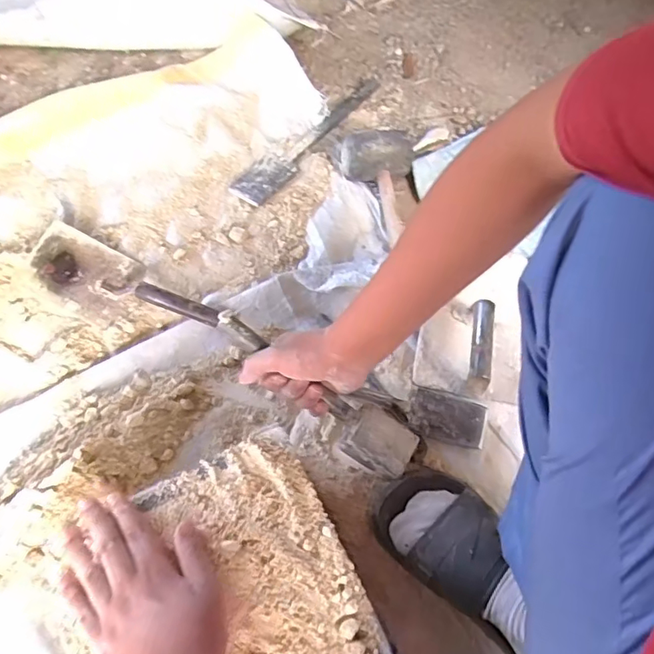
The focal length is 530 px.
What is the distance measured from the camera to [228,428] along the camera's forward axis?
0.642 metres

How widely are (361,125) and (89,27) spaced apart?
0.472 meters

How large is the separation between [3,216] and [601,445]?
814 millimetres

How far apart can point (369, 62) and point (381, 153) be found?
26.7 cm

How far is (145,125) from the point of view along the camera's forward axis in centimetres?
84.8

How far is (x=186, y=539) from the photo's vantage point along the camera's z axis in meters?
0.461

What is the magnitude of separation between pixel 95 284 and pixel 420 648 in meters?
0.585

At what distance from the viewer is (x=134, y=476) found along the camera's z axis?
0.605m

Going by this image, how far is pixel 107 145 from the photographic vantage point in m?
0.829

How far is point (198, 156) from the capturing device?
0.829 meters

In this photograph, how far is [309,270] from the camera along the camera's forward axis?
729 millimetres

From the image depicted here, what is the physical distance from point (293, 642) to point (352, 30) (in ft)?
3.127

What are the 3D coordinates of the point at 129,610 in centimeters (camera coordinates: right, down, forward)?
(-15.6, 22.4, 41.8)

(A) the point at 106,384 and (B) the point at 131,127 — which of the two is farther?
(B) the point at 131,127

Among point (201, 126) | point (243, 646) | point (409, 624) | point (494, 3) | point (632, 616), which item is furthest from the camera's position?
point (494, 3)

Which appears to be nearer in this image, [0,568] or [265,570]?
[265,570]

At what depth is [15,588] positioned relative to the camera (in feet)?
1.832

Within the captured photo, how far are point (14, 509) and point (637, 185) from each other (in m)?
0.630

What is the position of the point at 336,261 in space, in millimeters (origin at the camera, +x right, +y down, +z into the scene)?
(14, -93, 751)

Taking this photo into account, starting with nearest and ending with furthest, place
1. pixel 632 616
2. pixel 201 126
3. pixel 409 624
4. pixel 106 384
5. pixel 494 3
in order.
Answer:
pixel 632 616 < pixel 409 624 < pixel 106 384 < pixel 201 126 < pixel 494 3

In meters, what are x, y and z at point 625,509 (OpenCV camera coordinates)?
(0.157, 0.096, 0.278)

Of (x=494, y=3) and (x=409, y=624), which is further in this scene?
(x=494, y=3)

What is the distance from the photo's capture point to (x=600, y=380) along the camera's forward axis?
0.919 feet
